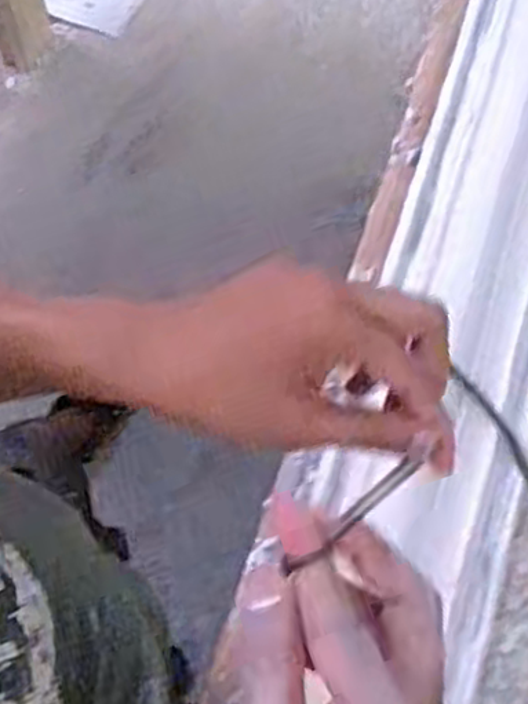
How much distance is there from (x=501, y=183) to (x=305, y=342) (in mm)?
404

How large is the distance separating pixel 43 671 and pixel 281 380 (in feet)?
0.490

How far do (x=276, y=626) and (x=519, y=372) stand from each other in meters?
0.399

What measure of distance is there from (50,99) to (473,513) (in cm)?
133.6

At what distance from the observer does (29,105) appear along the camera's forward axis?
5.596ft

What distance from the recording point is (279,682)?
329 mm

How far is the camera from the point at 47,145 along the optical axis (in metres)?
1.677

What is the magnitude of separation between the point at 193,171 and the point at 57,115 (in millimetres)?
316

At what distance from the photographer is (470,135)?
2.412 feet

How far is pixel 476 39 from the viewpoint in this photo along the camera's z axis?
2.500 feet

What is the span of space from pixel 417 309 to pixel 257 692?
16.5cm

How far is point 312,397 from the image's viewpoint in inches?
15.18

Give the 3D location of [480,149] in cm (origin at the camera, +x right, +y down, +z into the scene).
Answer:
(17.5, -16.5, 73.0)

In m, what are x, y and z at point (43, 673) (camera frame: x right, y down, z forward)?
(-0.089, 0.126, 0.377)

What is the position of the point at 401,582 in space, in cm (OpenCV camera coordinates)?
(5.0, 8.3, 35.3)

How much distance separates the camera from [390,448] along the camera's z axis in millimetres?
392

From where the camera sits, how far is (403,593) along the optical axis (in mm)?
353

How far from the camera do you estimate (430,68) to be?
0.792 meters
